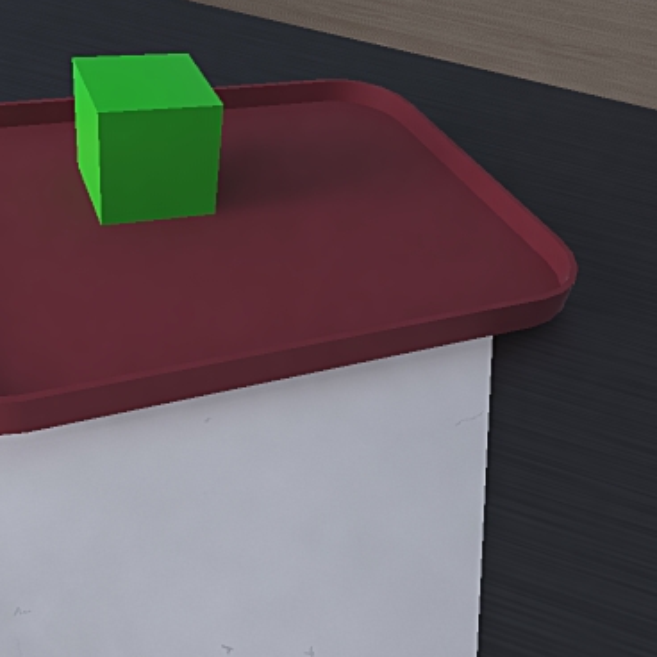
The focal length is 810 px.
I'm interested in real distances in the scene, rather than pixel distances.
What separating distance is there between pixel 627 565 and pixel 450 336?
101mm

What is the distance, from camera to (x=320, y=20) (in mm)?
2799

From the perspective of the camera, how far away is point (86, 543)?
21.6 cm

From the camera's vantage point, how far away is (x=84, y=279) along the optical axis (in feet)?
0.983

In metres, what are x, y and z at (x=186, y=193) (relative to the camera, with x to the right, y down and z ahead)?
(-0.059, -0.055, 0.335)

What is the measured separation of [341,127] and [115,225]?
148 millimetres

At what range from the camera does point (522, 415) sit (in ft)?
0.948

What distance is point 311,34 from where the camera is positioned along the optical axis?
532 mm

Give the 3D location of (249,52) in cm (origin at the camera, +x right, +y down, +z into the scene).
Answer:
(-4.8, -16.5, 49.6)

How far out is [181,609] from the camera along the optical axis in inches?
8.12

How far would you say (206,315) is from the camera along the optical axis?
11.62 inches

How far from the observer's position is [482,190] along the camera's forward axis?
390 mm

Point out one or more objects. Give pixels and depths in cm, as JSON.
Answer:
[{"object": "tray", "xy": [241, 275], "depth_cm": 31.7}, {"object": "block", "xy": [147, 136], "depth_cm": 31.2}]

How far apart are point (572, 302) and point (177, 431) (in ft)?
0.591

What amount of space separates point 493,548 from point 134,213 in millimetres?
192
